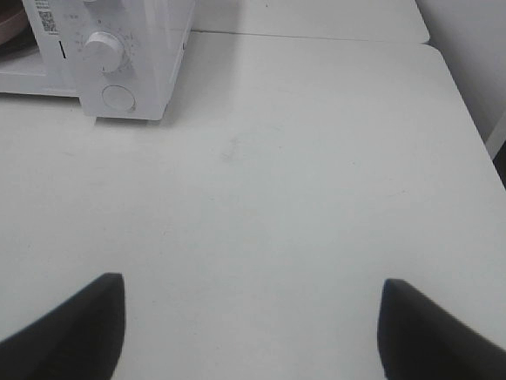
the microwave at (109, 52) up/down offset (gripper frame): up by 1.8in
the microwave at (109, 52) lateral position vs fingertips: left by 5.5in
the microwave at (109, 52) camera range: 17.3in
